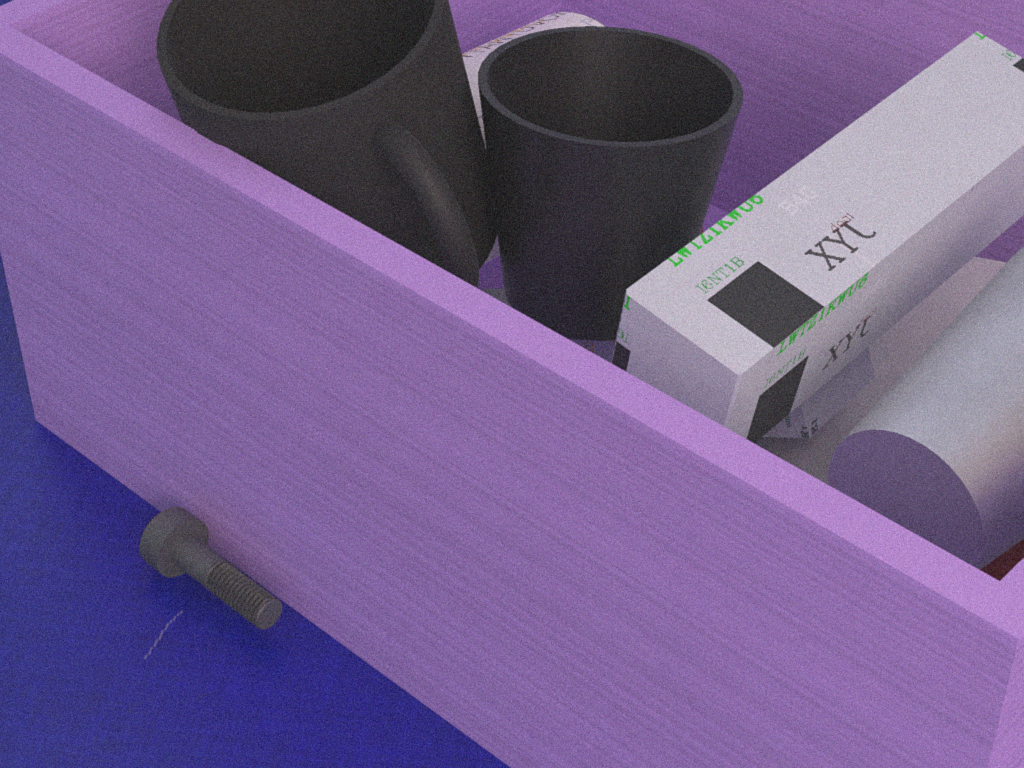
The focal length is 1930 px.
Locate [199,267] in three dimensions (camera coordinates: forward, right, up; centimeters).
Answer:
(59.4, -9.6, 3.6)

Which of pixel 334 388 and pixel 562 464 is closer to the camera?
pixel 562 464

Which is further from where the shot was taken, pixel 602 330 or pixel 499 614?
pixel 602 330

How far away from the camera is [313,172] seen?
1.878 ft

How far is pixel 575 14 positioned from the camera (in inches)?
29.52

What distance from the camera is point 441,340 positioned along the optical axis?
52.1 centimetres

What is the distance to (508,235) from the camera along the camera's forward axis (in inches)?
23.99

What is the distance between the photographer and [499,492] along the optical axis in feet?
1.762

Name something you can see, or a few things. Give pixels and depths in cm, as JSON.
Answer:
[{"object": "box", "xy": [834, 246], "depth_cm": 54.9}, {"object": "bolt", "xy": [191, 555], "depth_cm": 65.9}]

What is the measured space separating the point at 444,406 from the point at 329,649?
0.146 meters

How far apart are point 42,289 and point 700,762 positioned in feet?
0.974

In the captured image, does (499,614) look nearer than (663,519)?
No

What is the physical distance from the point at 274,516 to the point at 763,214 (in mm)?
196

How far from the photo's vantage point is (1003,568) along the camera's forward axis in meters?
0.542

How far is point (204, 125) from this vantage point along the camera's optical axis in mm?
572

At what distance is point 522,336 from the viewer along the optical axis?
0.503 m

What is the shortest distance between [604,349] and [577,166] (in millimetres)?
84

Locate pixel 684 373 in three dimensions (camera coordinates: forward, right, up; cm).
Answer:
(52.9, 4.7, 0.3)
